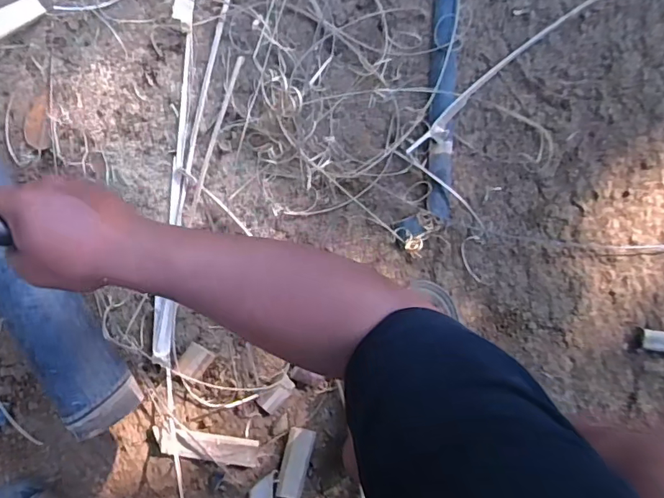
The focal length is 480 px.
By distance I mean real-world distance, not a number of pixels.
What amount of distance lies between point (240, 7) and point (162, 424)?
1.890 ft

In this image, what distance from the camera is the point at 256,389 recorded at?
0.672 metres

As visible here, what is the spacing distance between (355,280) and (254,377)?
1.233ft

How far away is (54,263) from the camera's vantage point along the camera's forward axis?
338 mm

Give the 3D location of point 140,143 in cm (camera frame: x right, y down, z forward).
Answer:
(-25.7, -14.2, 62.3)

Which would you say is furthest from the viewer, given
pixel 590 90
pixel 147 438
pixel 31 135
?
pixel 590 90

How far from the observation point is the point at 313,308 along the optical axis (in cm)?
34.4

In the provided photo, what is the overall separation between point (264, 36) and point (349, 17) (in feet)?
0.421

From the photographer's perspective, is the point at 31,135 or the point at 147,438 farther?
the point at 147,438

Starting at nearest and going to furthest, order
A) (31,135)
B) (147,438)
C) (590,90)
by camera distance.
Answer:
(31,135), (147,438), (590,90)

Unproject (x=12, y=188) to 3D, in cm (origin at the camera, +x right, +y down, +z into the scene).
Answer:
(-23.9, -4.5, 33.8)

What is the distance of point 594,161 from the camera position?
29.74 inches

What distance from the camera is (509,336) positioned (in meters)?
0.742

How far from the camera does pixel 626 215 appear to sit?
77.1 cm

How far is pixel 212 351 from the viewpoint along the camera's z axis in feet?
2.160

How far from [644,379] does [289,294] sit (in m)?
0.711

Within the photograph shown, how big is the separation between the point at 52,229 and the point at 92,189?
0.146ft

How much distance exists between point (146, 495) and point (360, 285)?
20.88 inches

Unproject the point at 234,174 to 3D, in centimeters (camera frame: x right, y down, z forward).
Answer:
(-13.5, -10.2, 65.0)

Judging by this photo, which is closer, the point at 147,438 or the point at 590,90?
the point at 147,438

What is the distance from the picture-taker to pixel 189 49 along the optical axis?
62.5 cm

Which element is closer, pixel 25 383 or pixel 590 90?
pixel 25 383

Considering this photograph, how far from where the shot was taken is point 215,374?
0.664 meters
